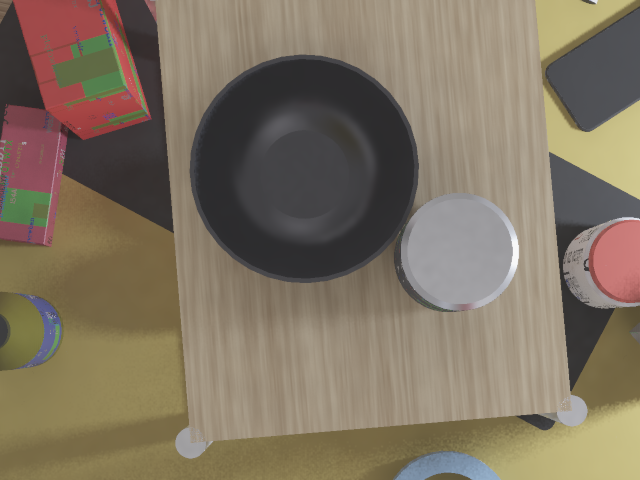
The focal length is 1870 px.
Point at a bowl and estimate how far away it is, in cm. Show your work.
Position in the image: (304, 168)
Edge pixels: (253, 67), (354, 270)
Apparent size = sqrt((354 - 253)**2 + (270 - 67)**2) = 227 px
Physical size ~ 14.9 cm
Depth = focal length * physical size / apparent size = 1870 * 14.9 / 227 = 122.7 cm
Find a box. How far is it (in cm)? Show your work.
Position in the image: (30, 174)
Edge pixels: (19, 242), (38, 109)
Apparent size = sqrt((38 - 19)**2 + (242 - 109)**2) = 134 px
Physical size ~ 11.3 cm
Depth = focal length * physical size / apparent size = 1870 * 11.3 / 134 = 157.7 cm
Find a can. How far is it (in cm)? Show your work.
Position in the image: (456, 253)
Edge pixels: (456, 193), (456, 311)
Apparent size = 311 - 193 = 118 px
Physical size ~ 7.4 cm
Depth = focal length * physical size / apparent size = 1870 * 7.4 / 118 = 117.3 cm
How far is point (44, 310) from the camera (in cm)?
152.8
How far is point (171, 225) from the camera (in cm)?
161.3
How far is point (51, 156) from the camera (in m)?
1.573
